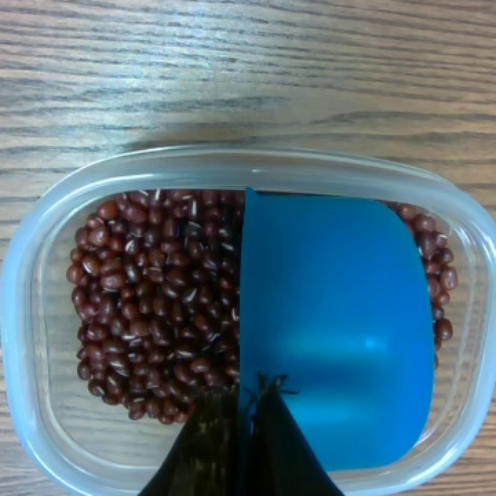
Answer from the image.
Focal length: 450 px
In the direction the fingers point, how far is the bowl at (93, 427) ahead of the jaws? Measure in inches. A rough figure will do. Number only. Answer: 4
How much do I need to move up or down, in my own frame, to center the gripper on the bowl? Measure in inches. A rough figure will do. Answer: 4 down
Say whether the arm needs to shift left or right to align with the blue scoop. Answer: right
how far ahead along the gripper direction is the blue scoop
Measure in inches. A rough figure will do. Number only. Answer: 1
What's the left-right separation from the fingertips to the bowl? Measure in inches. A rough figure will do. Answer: 3 left
